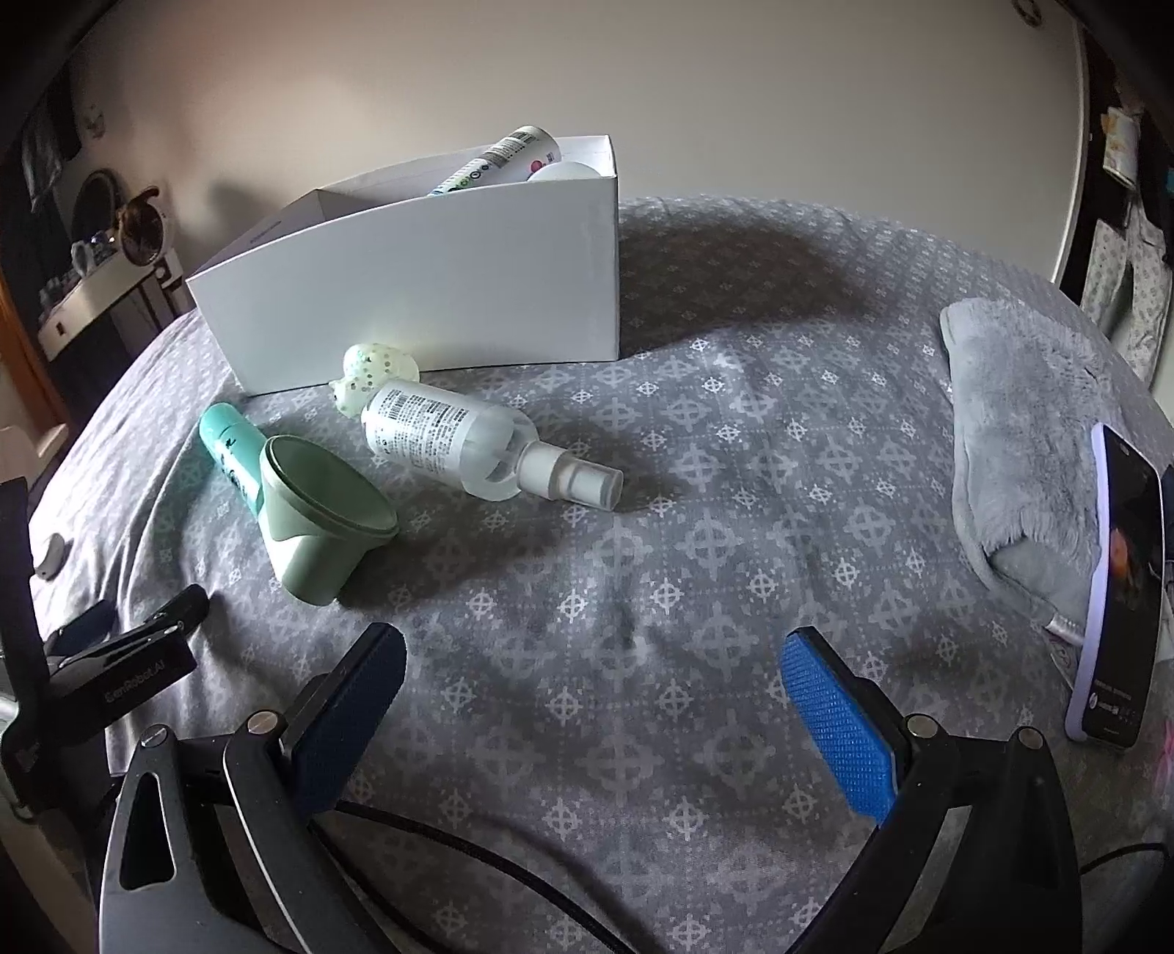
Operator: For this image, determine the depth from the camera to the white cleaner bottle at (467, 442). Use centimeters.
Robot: ~17.6 cm
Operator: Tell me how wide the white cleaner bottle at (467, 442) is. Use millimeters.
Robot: ~38 mm
